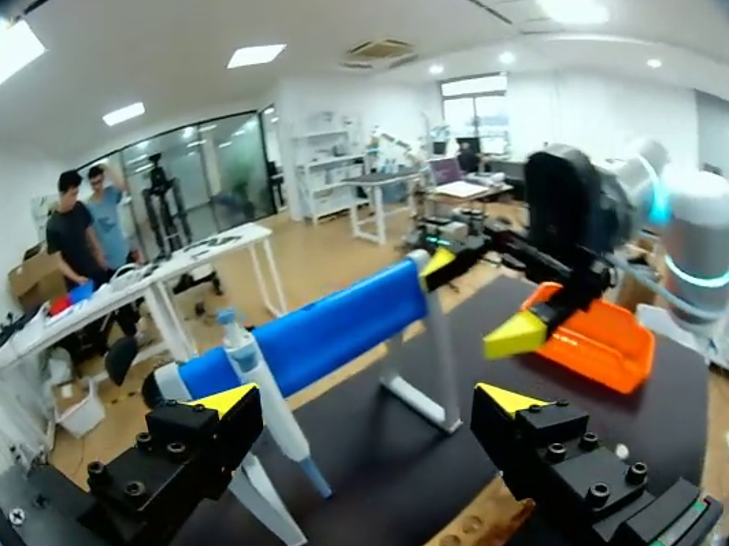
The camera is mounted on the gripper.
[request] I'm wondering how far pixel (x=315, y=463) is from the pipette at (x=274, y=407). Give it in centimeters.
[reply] They're about 23.9 cm apart.
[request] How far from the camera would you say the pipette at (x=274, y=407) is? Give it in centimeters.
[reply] Estimated at 20.4 cm.
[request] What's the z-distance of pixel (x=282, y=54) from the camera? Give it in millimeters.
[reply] Depth: 2831 mm.
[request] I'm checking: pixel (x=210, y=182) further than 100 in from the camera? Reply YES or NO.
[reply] YES.
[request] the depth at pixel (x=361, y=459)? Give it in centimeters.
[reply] Approximately 36.5 cm.
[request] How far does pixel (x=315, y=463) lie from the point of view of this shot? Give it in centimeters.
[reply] Roughly 36.3 cm.
